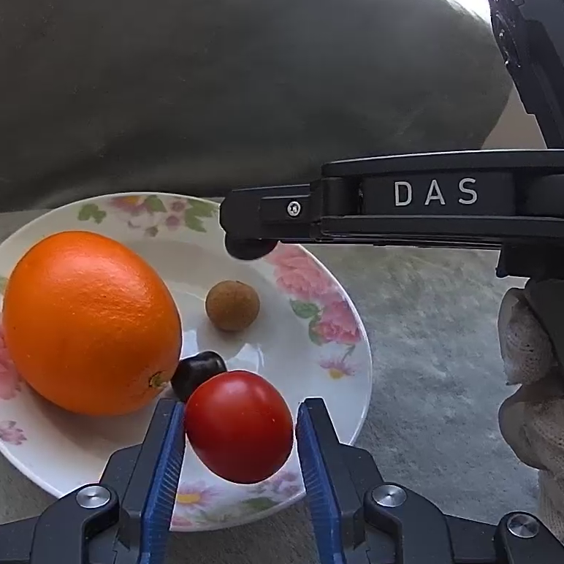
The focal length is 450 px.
Would the red tomato make it through a 0.01 meters-wide passage? -> No.
Order the brown longan and the red tomato by distance to the camera: which is closest? -> The red tomato.
Does the width of the brown longan exceed 0.01 meters? -> Yes.
So how far away from us is the flowered plate in this picture? Roughly is fine. -> Approximately 0.21 meters.
